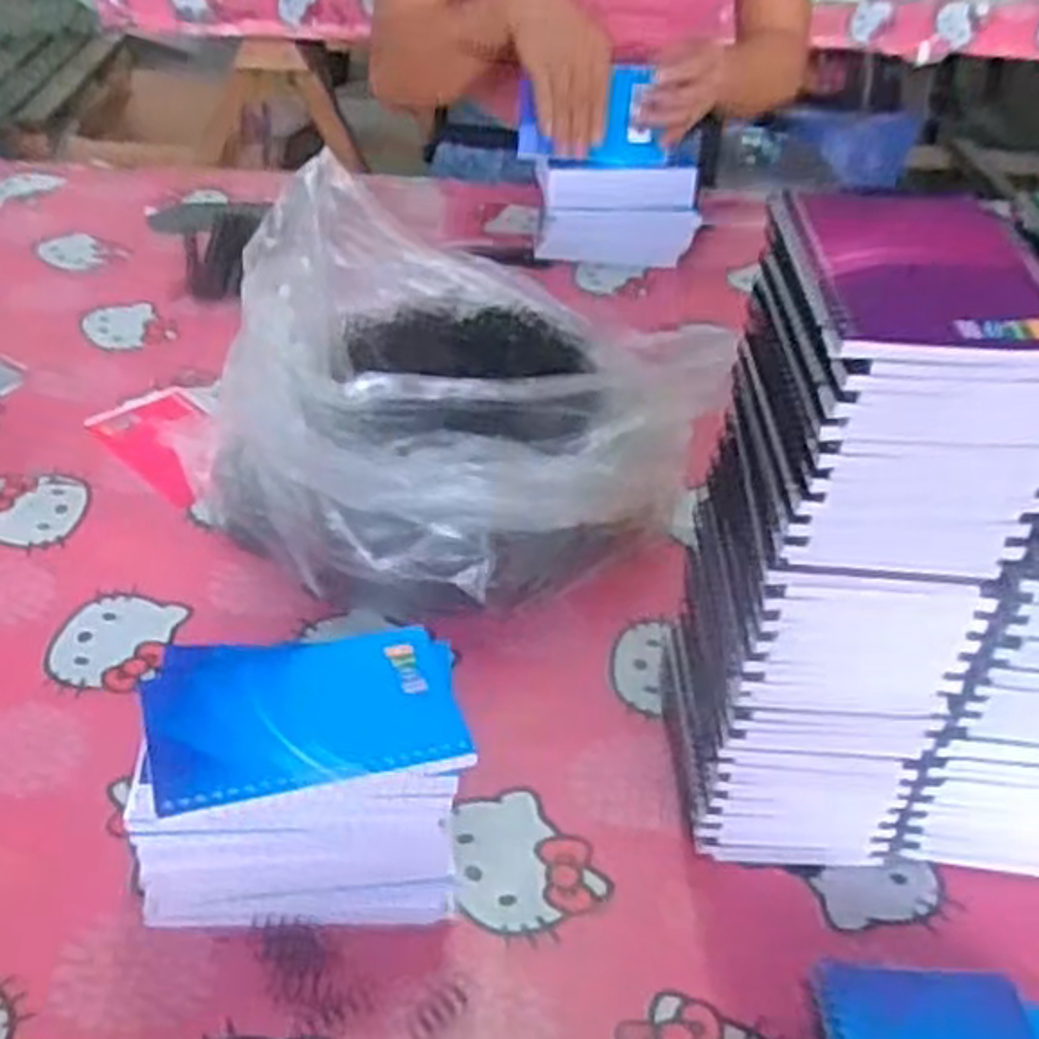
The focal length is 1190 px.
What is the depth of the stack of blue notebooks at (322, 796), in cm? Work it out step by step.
Edges: (136, 759), (477, 759)
Physical span ≈ 15.1 cm
Span in the image = 477 - 136 = 341 px
Depth = focal length · physical span / span in the image = 1190 · 15.1 / 341 = 52.7 cm
